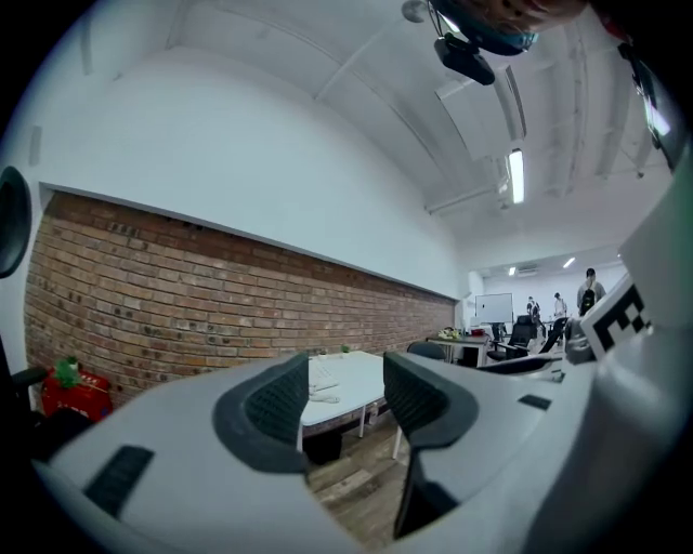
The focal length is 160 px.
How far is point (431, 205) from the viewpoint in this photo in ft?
7.695

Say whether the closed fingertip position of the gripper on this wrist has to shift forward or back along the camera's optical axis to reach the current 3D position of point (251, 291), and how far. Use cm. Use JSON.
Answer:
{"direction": "forward", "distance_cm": 74.0}

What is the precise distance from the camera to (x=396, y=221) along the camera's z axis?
1.679 m

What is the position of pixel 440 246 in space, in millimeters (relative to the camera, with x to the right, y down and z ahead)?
(1578, -494, 2518)

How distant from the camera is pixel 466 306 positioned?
302.6cm

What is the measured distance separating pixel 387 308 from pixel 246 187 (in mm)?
1505

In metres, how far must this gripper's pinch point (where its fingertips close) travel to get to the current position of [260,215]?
0.910

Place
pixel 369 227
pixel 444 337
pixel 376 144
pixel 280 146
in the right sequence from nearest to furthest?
pixel 280 146, pixel 369 227, pixel 376 144, pixel 444 337

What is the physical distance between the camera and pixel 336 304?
1211 millimetres

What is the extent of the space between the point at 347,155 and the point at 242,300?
147.7 centimetres

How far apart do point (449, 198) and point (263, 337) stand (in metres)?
2.866

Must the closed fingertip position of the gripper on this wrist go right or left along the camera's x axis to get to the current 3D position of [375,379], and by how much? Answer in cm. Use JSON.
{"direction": "right", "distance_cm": 13.2}

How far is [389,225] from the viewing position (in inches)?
61.66

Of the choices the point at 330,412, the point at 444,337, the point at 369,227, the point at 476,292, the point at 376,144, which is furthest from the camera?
the point at 476,292

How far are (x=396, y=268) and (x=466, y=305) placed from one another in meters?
2.659

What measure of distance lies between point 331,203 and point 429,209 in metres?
1.974

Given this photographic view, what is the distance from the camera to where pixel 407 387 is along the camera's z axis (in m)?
0.070

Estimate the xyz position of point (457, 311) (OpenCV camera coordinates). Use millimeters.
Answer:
(2326, 751, 3008)

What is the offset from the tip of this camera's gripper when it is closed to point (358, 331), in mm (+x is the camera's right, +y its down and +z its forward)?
(95, 415, 1203)

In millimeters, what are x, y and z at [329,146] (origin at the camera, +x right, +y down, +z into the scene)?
(-145, -1116, 1195)

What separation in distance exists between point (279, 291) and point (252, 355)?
40.6 cm

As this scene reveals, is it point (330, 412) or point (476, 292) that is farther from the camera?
point (476, 292)

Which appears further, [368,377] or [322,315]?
[322,315]

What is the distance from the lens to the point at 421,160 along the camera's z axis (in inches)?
74.83

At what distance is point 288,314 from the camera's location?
96.9 centimetres

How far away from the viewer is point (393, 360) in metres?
0.085

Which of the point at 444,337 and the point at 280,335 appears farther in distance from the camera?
the point at 444,337
